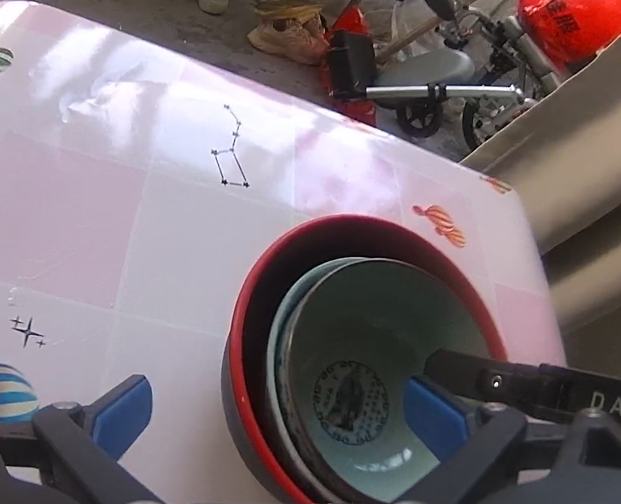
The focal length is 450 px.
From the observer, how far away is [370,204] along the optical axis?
0.359 m

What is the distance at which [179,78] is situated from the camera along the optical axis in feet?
1.066

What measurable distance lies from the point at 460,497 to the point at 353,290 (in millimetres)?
148

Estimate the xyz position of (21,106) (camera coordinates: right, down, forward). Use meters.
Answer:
(-0.187, -0.099, 0.242)

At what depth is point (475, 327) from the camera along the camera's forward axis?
0.709ft

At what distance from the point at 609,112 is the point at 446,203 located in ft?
1.114

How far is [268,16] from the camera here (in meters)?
1.189

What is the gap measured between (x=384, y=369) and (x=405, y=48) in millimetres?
1331

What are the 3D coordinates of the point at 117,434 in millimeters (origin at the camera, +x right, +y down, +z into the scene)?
(-51, 48, 105)

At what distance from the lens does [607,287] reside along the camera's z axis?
583 mm

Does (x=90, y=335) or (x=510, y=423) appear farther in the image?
(x=90, y=335)

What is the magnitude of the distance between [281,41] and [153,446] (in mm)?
1241

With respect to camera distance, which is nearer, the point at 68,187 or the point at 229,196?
the point at 68,187

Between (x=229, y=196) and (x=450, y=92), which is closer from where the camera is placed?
(x=229, y=196)

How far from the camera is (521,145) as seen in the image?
2.023 feet

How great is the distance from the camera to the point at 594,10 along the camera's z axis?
0.788 m

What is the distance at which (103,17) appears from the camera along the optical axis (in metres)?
1.009

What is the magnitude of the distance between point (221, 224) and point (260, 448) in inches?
6.51

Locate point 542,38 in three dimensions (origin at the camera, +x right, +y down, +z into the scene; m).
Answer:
(0.574, -0.527, 0.919)

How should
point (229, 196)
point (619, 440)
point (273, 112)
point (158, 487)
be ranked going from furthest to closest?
point (273, 112), point (229, 196), point (158, 487), point (619, 440)

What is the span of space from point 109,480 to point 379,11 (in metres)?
1.605

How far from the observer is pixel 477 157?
2.186 feet

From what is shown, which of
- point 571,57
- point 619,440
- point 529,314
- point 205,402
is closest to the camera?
point 619,440
